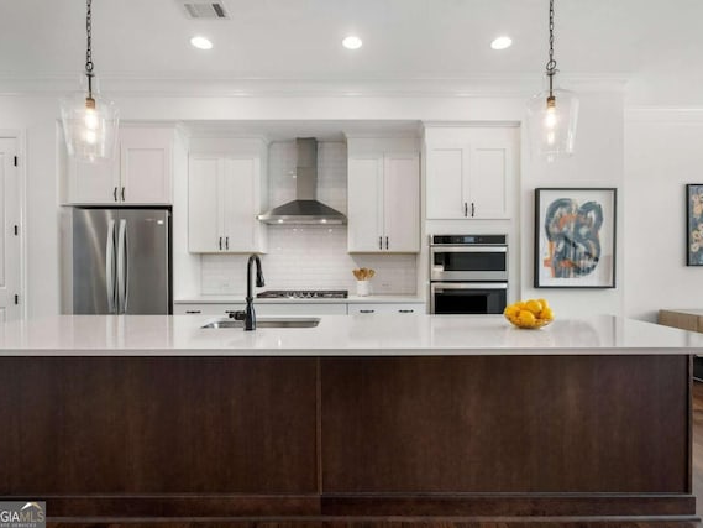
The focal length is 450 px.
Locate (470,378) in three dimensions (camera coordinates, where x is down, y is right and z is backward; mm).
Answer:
(524, 542, -2023)

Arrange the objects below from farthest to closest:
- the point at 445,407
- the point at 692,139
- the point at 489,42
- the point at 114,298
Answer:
1. the point at 692,139
2. the point at 114,298
3. the point at 489,42
4. the point at 445,407

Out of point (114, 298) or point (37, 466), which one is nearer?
point (37, 466)

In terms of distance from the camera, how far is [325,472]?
2.05 m

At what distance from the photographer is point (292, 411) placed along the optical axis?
203 centimetres

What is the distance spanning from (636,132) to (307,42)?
12.0 feet

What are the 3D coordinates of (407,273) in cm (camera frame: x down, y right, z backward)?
(11, 59, -473)

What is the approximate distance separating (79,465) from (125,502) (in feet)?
0.87

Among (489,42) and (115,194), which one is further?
(115,194)

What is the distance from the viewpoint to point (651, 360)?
6.53ft

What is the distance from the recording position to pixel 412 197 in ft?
14.3

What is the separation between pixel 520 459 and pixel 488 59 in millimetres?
2992

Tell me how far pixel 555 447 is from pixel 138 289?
3484 mm

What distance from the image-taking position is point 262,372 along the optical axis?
6.67 feet

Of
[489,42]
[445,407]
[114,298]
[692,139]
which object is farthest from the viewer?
[692,139]

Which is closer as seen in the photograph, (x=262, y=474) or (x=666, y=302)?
(x=262, y=474)

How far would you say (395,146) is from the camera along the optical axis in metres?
4.37

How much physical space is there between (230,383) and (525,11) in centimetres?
287

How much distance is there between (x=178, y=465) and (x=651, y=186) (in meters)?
5.10

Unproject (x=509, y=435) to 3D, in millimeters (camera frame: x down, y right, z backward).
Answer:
(784, 723, -2020)

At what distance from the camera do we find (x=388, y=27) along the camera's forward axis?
3092 mm

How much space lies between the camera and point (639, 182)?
4701 mm

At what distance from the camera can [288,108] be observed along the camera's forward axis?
13.1 feet
